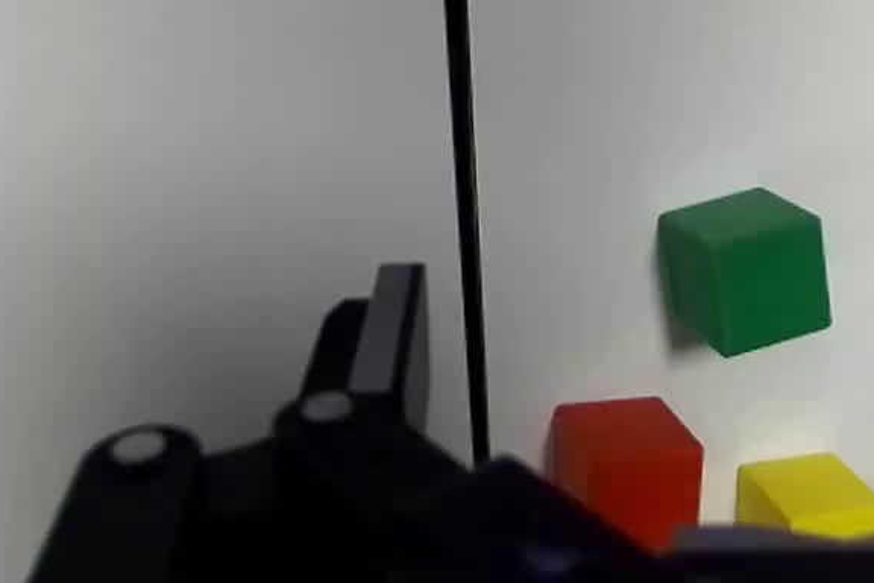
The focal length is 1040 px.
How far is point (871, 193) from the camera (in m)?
0.47
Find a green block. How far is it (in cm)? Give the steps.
Location: (739, 243)
Opposite edges: (668, 292), (823, 250)
Apparent size = √((823 − 668)² + (292 − 250)²) = 161 px
Real size ≈ 6.8 cm
Depth = focal length × real size ÷ apparent size = 1040 × 6.8 ÷ 161 = 43.9 cm
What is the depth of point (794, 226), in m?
0.41
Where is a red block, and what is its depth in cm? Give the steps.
Location: (625, 453)
Opposite edges: (557, 406), (697, 505)
Apparent size = √((697 − 557)² + (505 − 406)²) = 171 px
Real size ≈ 7.1 cm
Depth = focal length × real size ÷ apparent size = 1040 × 7.1 ÷ 171 = 43.2 cm
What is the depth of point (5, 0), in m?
0.37
